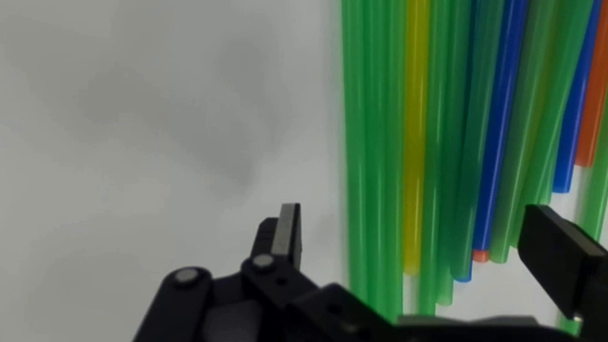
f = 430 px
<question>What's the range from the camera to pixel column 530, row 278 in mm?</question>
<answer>202 millimeters</answer>
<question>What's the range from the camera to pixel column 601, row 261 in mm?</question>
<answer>114 millimeters</answer>
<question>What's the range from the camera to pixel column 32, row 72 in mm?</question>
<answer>157 millimeters</answer>
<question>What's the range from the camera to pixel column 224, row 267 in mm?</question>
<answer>191 millimeters</answer>
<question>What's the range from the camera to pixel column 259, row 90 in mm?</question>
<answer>163 millimeters</answer>
